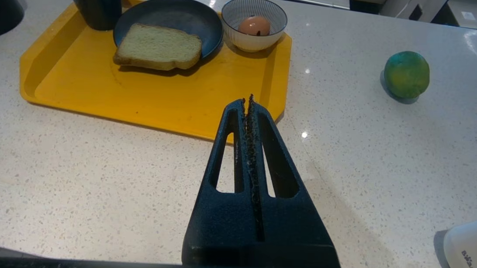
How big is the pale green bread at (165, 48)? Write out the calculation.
Actual size ≈ 13.6 cm
Opposite edges: (121, 43), (200, 53)
Size in the image = √((200 - 121)² + (53 - 43)²) = 80 px
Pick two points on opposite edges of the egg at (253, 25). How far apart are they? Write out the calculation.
Actual size ≈ 5.6 cm
Opposite edges: (239, 25), (270, 25)
Size in the image = 270 - 239 = 31 px
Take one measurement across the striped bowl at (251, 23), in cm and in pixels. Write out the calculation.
Actual size ≈ 11.2 cm
Opposite edges: (224, 29), (286, 16)
Size in the image = √((286 - 224)² + (29 - 16)²) = 63 px
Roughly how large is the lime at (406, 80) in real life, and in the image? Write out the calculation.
Actual size ≈ 7.6 cm
Opposite edges: (406, 51), (406, 98)
Size in the image = 98 - 51 = 47 px
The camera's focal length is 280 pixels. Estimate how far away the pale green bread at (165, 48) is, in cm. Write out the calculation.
Depth = focal length × actual size / size in the image = 280 × 13.6 / 80 = 47.6 cm
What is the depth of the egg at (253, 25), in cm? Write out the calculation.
Depth = focal length × actual size / size in the image = 280 × 5.6 / 31 = 50.6 cm
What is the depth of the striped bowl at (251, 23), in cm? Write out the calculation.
Depth = focal length × actual size / size in the image = 280 × 11.2 / 63 = 49.8 cm
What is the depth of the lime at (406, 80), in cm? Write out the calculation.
Depth = focal length × actual size / size in the image = 280 × 7.6 / 47 = 45.3 cm
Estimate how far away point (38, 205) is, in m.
0.344
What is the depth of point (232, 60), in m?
0.500
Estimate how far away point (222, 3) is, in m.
0.601
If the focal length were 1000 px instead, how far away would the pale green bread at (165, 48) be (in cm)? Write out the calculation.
Depth = focal length × actual size / size in the image = 1000 × 13.6 / 80 = 170.0 cm
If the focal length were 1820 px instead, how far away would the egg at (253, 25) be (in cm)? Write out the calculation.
Depth = focal length × actual size / size in the image = 1820 × 5.6 / 31 = 328.8 cm
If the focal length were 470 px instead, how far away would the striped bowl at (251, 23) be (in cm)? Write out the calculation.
Depth = focal length × actual size / size in the image = 470 × 11.2 / 63 = 83.6 cm
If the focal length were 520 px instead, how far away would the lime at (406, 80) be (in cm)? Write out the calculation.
Depth = focal length × actual size / size in the image = 520 × 7.6 / 47 = 84.1 cm
